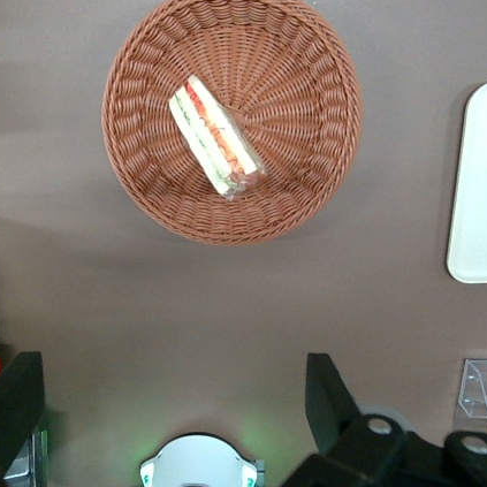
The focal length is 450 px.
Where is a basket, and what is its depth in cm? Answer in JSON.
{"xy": [268, 55], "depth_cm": 52.1}
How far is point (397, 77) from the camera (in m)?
0.538
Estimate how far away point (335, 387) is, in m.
0.122
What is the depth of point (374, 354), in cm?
65.3
